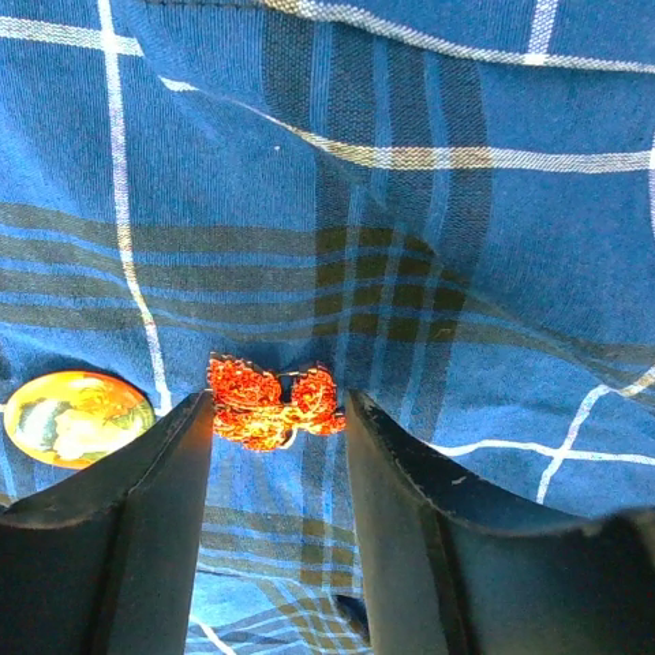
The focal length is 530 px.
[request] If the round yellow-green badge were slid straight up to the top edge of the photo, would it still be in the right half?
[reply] no
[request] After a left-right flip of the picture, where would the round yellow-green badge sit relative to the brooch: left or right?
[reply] right
